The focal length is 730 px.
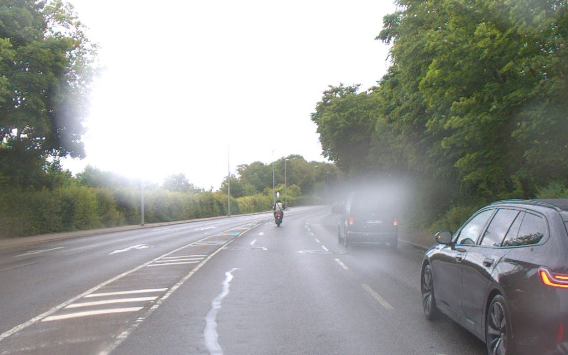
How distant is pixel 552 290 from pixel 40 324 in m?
5.40

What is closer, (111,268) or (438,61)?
(111,268)

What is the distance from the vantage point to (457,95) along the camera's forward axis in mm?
22830

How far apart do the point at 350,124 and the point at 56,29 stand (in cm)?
2186

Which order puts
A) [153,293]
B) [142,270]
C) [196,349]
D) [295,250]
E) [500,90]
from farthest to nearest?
[500,90] → [295,250] → [142,270] → [153,293] → [196,349]

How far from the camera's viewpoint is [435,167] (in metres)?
33.2

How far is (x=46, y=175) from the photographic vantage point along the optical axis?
4099 centimetres

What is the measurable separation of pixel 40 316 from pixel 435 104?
62.2ft

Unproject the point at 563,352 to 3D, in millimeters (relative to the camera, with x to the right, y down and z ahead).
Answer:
(1965, 1173, 5166)

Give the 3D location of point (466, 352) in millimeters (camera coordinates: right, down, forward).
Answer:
(1728, 1589, 6941)

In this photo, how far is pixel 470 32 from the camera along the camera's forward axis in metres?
21.4

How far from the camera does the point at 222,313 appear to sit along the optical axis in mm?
9184

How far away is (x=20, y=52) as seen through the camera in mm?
30353

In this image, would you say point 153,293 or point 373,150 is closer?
point 153,293

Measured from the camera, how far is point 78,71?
36185mm

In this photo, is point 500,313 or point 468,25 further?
point 468,25

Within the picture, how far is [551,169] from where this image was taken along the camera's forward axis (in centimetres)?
2211

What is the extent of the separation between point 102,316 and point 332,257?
9.50 metres

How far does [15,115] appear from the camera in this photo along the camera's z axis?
29.5 meters

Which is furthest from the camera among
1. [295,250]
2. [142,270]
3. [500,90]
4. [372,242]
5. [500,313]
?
[372,242]

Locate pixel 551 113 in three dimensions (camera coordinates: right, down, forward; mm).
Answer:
(6933, -1578, 19154)

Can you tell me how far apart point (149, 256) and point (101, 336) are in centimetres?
1041

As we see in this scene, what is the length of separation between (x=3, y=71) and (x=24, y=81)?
3.13 feet
